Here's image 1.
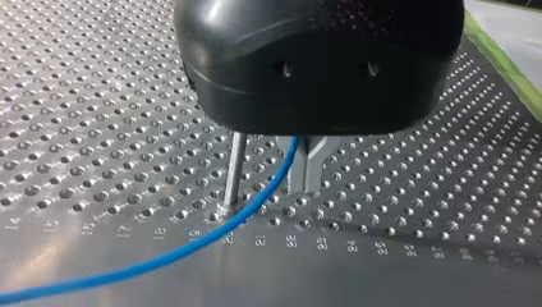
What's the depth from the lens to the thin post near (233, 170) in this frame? Approximately 23.1 cm.
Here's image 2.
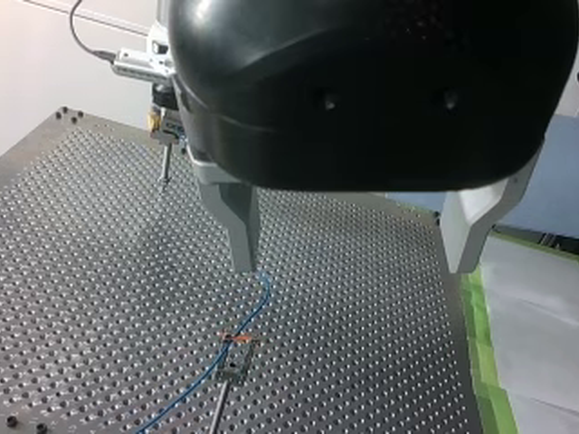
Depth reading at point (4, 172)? Approximately 89.7 cm.
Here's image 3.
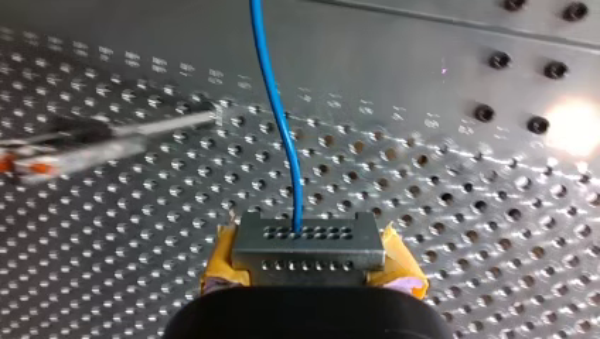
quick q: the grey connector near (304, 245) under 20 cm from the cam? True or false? True.
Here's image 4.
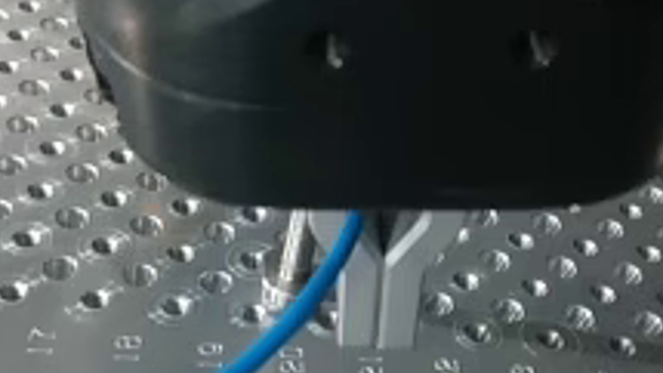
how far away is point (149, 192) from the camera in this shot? Approximately 26.7 cm.
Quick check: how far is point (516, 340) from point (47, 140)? Approximately 14.7 cm.
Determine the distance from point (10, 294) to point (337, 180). Approximately 16.5 cm.
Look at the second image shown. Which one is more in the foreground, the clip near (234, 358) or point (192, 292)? The clip near (234, 358).
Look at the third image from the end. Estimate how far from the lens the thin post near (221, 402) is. Approximately 56.0 cm.
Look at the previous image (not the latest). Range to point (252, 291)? Approximately 8.2 cm.
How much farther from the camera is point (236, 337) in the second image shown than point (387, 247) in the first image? 26.8 cm.
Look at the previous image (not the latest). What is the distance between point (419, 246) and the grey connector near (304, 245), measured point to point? Approximately 18.1 cm.
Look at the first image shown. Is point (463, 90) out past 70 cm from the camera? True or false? False.
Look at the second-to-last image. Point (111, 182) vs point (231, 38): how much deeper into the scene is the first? Approximately 4.7 cm.
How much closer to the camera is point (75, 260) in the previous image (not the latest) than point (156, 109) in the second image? 52.9 cm.
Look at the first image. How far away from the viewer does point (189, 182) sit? Approximately 26.6 cm.
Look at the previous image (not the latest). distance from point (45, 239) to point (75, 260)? Approximately 3.0 cm.
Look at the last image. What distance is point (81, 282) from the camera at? Approximately 23.5 cm.
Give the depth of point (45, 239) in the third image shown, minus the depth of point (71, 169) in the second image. -59.9 cm.
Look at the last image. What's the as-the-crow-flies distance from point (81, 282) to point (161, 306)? Approximately 2.1 cm.
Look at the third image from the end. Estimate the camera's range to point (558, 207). Approximately 116.1 cm.
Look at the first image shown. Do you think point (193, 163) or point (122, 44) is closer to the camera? Point (193, 163).
